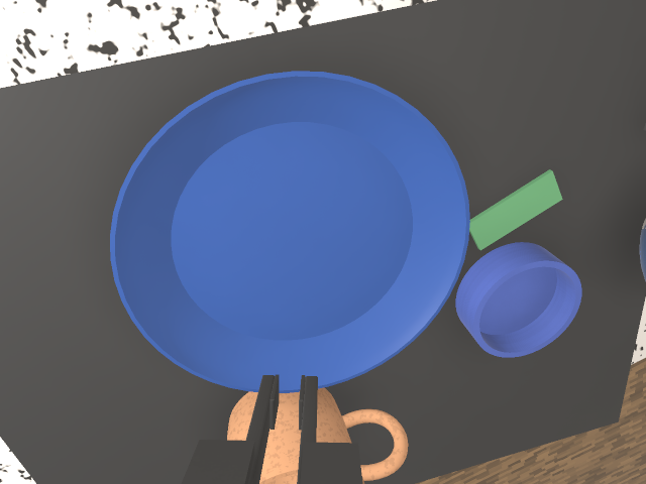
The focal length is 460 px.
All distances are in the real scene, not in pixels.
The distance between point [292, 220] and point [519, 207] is 157 millimetres.
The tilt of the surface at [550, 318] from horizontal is 90 degrees.
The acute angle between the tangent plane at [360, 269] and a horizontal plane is 0 degrees.
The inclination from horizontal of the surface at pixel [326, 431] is 89 degrees.
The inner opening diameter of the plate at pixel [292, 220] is 209 millimetres.
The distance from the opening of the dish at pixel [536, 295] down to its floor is 21 millimetres.
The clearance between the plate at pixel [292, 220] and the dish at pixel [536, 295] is 23 millimetres.
